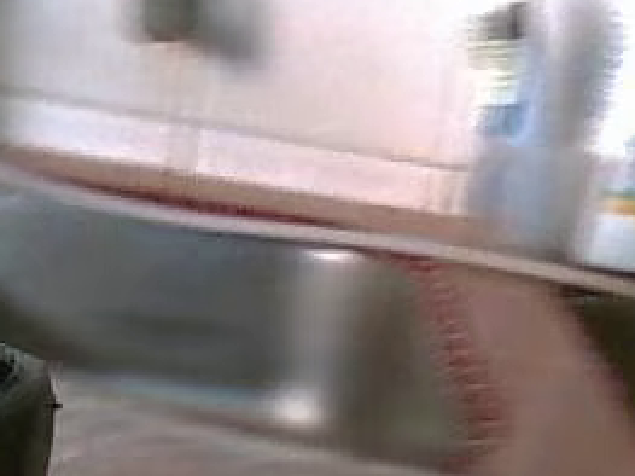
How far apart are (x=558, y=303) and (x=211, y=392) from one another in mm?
240

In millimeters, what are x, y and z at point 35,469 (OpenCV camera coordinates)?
(-29, 23, 95)

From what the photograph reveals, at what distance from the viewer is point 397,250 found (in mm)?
625

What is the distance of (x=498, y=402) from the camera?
0.442 m

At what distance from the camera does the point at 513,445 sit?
40.3 cm

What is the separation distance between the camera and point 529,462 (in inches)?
15.41

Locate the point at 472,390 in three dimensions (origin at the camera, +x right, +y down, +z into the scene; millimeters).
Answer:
(72, 71, 452)

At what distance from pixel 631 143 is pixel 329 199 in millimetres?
210

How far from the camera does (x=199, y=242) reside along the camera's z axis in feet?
2.096

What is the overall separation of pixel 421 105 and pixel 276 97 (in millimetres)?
104

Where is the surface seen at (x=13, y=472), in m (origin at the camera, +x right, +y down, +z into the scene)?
(-0.028, 0.022, 0.087)

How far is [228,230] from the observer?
25.06 inches

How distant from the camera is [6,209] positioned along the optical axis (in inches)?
24.81

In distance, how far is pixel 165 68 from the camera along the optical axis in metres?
0.700

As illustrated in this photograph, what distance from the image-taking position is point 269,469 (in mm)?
307

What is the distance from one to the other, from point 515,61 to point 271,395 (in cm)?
26.7
